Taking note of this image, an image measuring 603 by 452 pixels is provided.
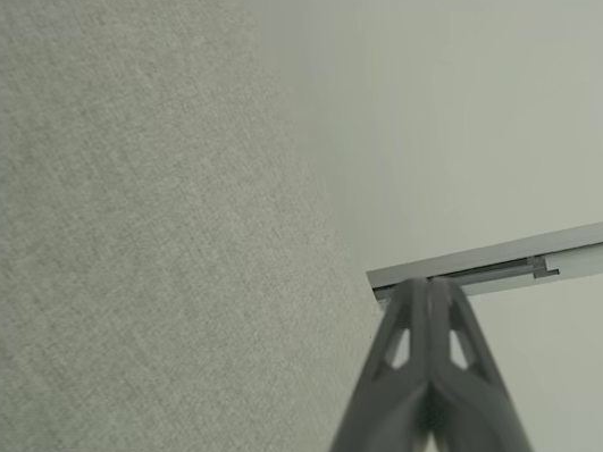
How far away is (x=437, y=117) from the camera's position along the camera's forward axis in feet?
2.166

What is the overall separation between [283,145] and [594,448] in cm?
72.5

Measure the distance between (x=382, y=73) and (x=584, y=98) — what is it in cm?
23.8

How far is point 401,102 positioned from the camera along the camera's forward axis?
67.0cm

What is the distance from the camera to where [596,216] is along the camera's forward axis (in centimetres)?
63.3

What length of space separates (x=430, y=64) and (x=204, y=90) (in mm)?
424

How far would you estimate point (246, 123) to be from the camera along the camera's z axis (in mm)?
312

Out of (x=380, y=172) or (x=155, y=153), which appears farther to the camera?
(x=380, y=172)

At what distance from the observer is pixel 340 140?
28.19 inches

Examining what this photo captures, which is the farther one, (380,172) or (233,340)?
(380,172)

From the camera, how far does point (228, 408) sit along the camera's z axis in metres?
0.235

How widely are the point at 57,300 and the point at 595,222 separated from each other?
2.053 feet

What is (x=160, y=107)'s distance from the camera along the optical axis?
0.252 meters

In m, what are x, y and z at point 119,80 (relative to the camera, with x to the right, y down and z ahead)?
(-0.066, -0.055, 0.234)

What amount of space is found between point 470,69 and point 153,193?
0.495m

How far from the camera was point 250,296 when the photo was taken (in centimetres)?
26.7

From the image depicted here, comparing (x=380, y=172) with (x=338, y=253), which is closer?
(x=338, y=253)

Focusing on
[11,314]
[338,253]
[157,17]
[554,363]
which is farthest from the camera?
[554,363]

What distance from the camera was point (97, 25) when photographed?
0.764ft

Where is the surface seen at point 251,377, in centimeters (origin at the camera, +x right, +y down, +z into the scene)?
(-2.1, 6.7, 25.3)

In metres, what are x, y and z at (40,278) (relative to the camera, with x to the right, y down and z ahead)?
(-0.074, 0.016, 0.183)

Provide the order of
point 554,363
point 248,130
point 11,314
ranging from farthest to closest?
point 554,363 → point 248,130 → point 11,314

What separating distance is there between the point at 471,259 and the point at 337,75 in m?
0.289
